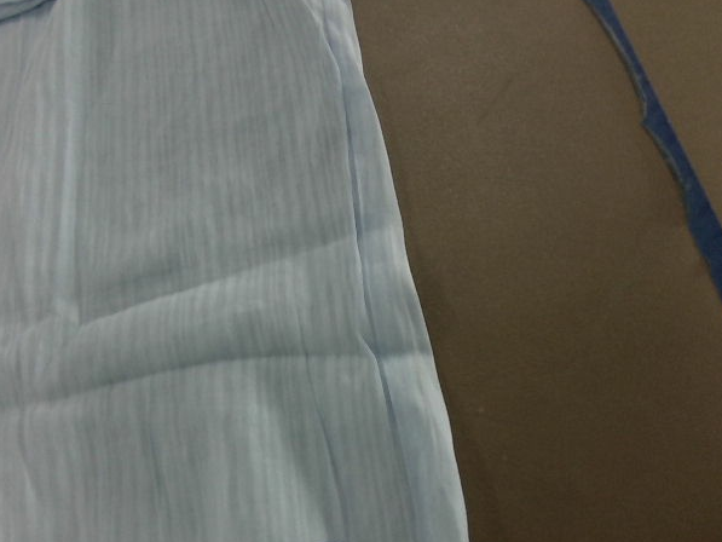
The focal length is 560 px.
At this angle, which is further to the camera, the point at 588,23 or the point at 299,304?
the point at 588,23

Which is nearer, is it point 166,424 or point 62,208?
point 166,424

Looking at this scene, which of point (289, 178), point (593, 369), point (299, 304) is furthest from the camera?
point (289, 178)

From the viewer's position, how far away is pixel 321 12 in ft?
0.798

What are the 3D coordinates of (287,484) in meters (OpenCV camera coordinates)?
(-0.023, 0.066, 0.174)

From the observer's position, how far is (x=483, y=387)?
17.7 cm

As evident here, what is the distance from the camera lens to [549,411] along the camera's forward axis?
0.562 ft

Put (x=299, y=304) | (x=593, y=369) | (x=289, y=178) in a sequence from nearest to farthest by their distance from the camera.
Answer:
(x=593, y=369) < (x=299, y=304) < (x=289, y=178)

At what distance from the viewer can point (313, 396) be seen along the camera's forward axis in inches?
7.18

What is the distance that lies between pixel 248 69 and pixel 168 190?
0.063 meters

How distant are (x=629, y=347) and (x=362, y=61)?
0.150 metres

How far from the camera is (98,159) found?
235 millimetres

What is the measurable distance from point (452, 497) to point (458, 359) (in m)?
0.042

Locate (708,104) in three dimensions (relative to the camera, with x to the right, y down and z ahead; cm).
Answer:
(12.5, -6.0, 20.0)

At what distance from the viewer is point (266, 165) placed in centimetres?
22.0

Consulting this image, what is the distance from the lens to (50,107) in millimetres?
248

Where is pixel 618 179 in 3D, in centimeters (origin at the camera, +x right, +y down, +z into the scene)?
(9.0, -3.2, 19.5)

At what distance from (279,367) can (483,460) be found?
7.2 centimetres

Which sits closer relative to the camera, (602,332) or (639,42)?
(602,332)

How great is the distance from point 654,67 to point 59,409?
24.9cm

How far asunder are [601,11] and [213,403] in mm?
210

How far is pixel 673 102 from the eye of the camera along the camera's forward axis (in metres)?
0.202

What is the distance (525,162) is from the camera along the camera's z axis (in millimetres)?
203
